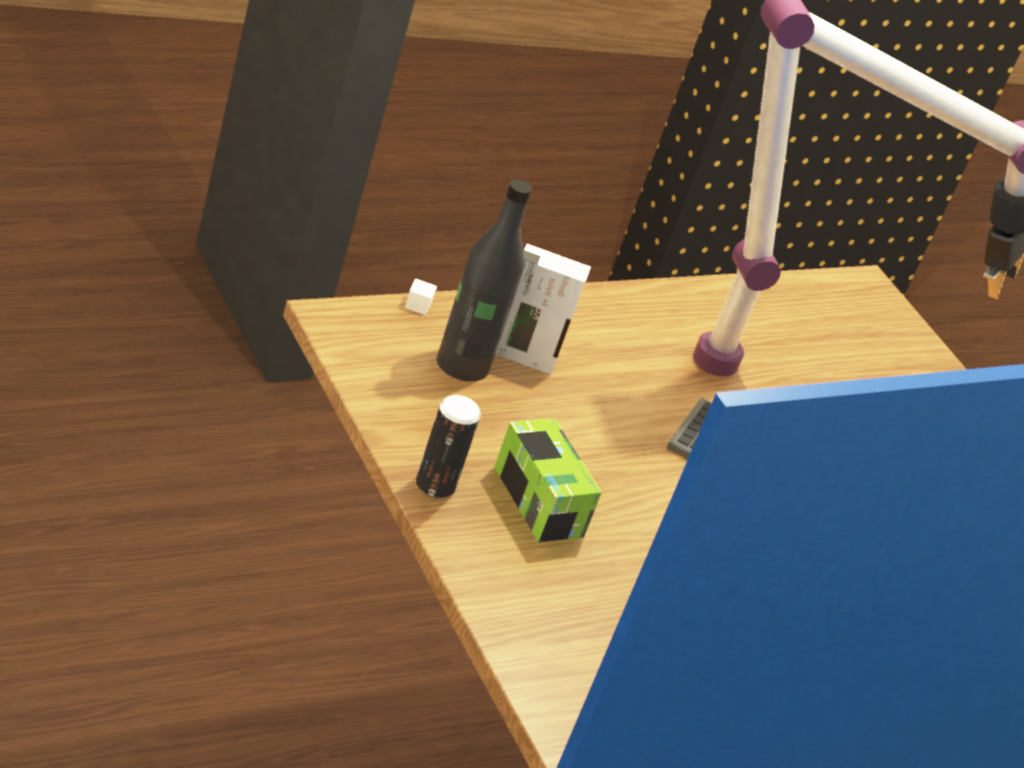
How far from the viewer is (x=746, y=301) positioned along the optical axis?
2.95 meters

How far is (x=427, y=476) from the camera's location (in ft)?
8.60

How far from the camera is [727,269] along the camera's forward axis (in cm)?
469.8

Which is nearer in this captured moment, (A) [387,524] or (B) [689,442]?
(B) [689,442]

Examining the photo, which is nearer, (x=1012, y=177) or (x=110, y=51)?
(x=1012, y=177)

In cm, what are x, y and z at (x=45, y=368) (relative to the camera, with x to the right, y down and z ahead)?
(-90.5, -3.0, 403.6)

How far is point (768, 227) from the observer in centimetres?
286.7

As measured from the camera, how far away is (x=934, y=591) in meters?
2.35

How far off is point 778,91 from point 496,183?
2.32 meters

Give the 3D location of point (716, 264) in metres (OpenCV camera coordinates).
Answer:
(0.459, -0.268, 4.671)

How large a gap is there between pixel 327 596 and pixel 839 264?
1.69m

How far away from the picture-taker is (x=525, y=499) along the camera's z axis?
2.65 m

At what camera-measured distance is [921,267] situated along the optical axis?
5.23 meters

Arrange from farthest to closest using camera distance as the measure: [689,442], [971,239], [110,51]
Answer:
[971,239], [110,51], [689,442]

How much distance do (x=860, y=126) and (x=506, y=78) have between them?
1.17m

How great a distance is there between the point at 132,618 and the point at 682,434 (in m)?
1.20

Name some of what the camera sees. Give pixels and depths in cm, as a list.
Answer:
- cube (420, 297): 292.4 cm
- can (448, 446): 258.5 cm

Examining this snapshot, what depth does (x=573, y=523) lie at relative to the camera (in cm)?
263.2
